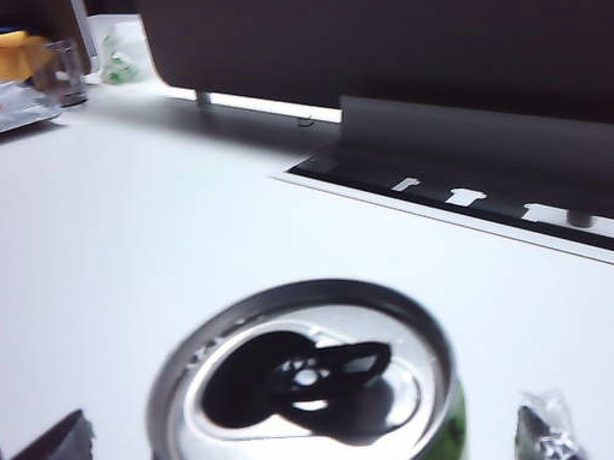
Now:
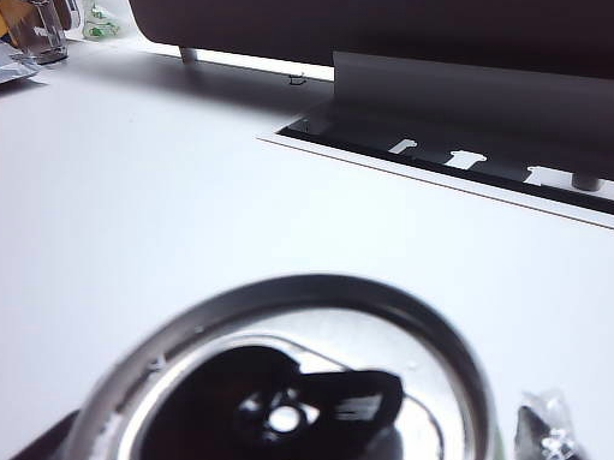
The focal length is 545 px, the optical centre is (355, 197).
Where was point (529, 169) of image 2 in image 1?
[526, 207]
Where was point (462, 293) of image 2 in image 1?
[460, 322]
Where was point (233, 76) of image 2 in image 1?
[245, 118]
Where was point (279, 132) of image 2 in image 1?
[288, 171]
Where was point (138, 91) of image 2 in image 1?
[155, 132]
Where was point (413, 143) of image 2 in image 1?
[415, 181]
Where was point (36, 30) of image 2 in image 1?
[58, 75]
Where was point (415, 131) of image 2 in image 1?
[416, 170]
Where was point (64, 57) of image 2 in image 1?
[84, 100]
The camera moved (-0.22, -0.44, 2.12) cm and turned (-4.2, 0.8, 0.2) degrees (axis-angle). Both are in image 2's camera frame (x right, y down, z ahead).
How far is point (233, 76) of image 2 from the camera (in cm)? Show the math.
Match in image 1: (245, 118)
Lens distortion: small
With the camera's turn undone = (245, 118) rotated by (4.2, -0.8, -0.2) degrees = (235, 77)
Disparity in x = 235 - 233 = 2 px, too small to triangulate
Depth ~ 70.2 cm
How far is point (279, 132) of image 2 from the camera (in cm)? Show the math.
Match in image 1: (288, 171)
Lens distortion: small
With the camera's turn undone = (288, 171) rotated by (4.2, -0.8, -0.2) degrees = (280, 131)
Disparity in x = 280 - 279 = 1 px, too small to triangulate
Depth ~ 51.8 cm
